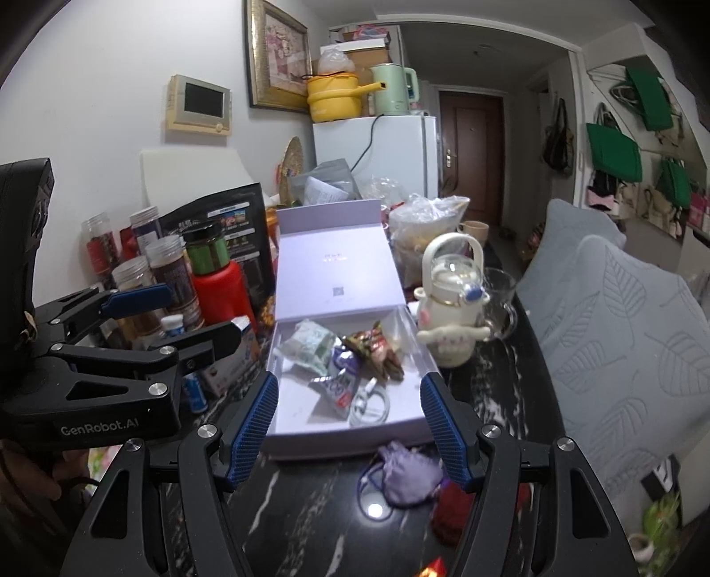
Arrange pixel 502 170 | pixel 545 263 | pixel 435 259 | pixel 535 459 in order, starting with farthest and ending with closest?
1. pixel 502 170
2. pixel 545 263
3. pixel 435 259
4. pixel 535 459

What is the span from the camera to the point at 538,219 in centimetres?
225.3

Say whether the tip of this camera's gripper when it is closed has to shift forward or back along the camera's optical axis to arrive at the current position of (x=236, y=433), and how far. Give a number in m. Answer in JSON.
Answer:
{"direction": "back", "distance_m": 0.052}

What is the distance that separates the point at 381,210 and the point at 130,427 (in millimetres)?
596

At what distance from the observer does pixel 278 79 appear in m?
0.713

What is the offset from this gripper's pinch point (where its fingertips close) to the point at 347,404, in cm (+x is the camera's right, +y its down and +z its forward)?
(-0.4, 9.6, 21.2)

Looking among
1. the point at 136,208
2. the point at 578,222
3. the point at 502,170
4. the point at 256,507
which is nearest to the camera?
the point at 256,507

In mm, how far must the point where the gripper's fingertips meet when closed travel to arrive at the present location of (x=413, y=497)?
194

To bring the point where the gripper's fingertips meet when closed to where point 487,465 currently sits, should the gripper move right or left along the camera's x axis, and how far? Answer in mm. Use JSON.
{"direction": "right", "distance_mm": 42}

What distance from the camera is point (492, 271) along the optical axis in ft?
1.433

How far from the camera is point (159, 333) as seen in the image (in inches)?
12.97

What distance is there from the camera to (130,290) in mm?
149

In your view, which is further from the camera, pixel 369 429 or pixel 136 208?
pixel 136 208

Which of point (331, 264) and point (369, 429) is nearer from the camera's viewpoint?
point (369, 429)

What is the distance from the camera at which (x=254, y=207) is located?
0.490 meters

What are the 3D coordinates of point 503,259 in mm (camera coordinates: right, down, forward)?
(1604, -456, 2502)

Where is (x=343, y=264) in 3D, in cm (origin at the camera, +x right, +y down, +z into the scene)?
(-1.1, -7.2, 50.9)

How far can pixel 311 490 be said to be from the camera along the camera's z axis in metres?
0.254

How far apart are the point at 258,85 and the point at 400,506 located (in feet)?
3.488

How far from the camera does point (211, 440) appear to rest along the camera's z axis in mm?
73

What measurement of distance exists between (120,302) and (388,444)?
30.1 centimetres

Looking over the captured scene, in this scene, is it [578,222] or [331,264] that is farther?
[578,222]

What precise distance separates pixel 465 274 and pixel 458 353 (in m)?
0.114

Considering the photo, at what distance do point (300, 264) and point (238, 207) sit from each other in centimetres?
17.1

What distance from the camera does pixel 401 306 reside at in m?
0.450

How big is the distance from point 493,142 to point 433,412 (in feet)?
13.371

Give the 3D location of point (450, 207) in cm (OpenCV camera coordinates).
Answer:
(21.3, -20.1, 52.3)
